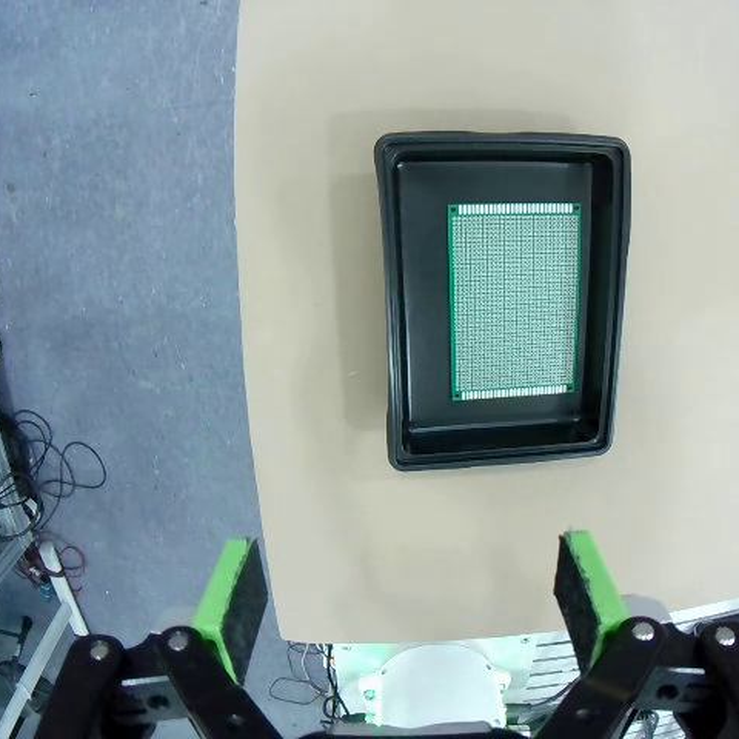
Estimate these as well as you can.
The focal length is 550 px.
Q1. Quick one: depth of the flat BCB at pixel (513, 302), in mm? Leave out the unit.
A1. 325

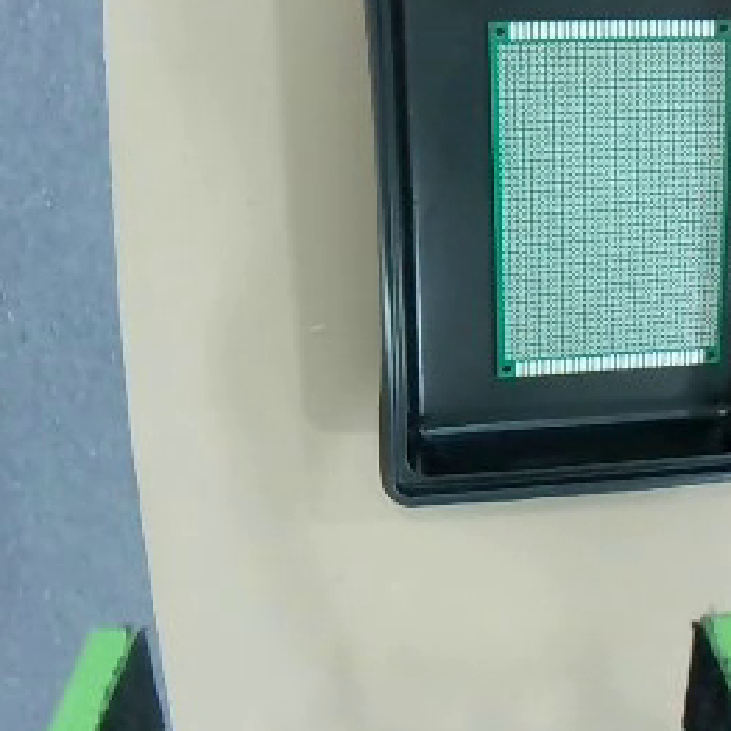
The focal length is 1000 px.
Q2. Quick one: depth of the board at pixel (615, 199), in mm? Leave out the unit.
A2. 325

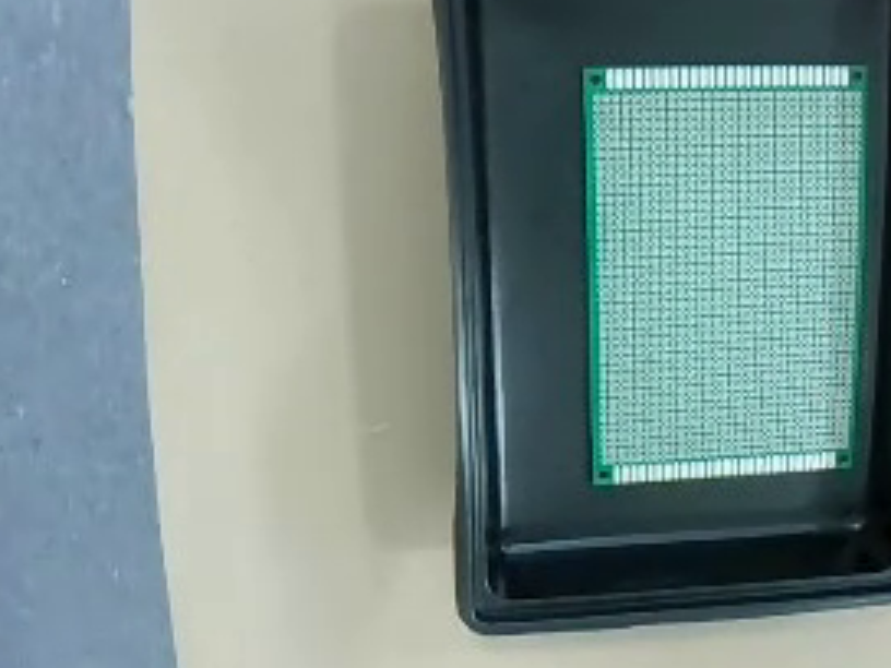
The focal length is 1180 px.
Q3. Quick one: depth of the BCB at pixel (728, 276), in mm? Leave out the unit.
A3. 325

